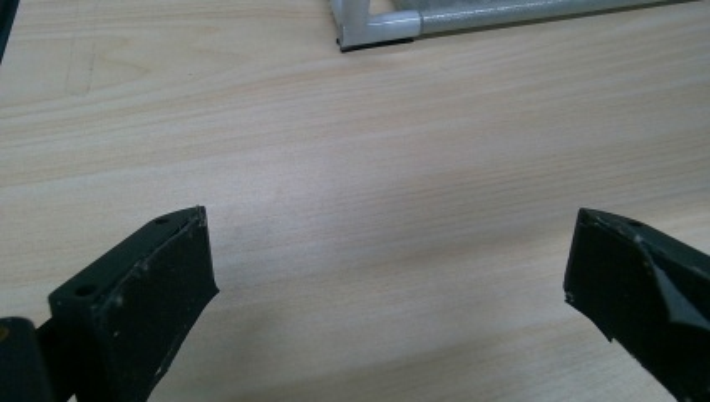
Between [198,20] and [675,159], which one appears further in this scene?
[198,20]

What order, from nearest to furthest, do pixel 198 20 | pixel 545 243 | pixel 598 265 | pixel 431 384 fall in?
pixel 598 265 → pixel 431 384 → pixel 545 243 → pixel 198 20

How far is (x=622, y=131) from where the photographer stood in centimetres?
15.1

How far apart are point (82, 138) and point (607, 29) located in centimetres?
24.3

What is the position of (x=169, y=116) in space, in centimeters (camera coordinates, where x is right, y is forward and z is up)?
(-7.4, 14.5, 3.4)

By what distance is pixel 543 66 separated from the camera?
0.546 feet

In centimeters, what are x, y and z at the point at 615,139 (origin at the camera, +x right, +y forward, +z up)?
(10.7, 14.9, 2.5)

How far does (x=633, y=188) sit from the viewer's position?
139mm

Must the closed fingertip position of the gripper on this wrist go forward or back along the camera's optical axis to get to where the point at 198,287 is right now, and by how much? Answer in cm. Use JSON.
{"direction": "back", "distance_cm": 2.8}

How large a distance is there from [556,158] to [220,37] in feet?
0.509

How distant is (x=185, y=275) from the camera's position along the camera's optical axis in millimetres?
79

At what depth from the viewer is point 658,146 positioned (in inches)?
5.84

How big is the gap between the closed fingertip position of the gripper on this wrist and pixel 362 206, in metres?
0.019

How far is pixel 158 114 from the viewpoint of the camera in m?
0.145

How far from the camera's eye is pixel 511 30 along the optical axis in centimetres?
17.7

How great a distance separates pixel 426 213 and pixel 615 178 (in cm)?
7.8

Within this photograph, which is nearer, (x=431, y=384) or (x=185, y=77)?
(x=431, y=384)

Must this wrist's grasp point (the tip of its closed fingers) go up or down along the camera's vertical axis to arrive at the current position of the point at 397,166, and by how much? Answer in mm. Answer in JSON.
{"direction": "up", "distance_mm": 21}

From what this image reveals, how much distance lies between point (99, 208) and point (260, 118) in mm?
65

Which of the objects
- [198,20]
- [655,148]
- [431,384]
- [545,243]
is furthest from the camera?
[198,20]

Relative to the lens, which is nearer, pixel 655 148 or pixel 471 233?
pixel 471 233

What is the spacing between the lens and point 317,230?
125 mm

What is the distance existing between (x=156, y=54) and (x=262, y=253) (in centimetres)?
10.8

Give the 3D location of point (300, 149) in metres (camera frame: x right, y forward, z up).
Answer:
(-0.021, 0.140, 0.020)

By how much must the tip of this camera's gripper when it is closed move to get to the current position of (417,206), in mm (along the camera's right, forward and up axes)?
(13, 17, 5)

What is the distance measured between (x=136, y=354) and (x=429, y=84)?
0.464 ft

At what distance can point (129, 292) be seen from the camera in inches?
2.48
